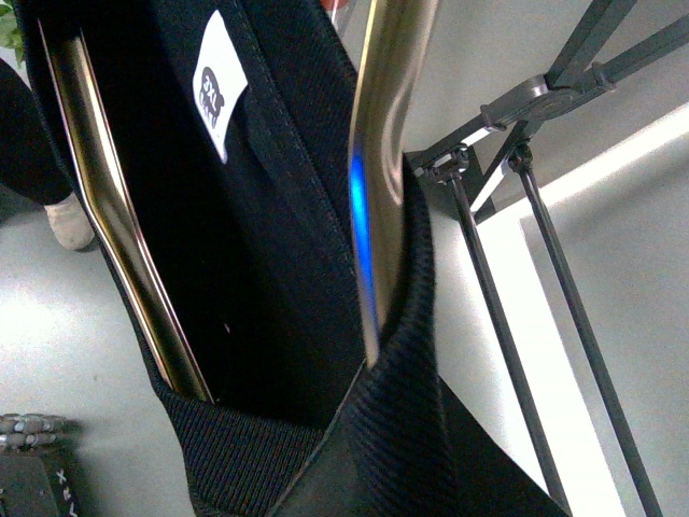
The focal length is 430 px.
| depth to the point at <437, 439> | 66 mm |
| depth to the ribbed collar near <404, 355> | 73 mm |
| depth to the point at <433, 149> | 831 mm |
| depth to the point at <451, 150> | 796 mm |
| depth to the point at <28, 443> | 916 mm |
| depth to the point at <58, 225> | 1100 mm |
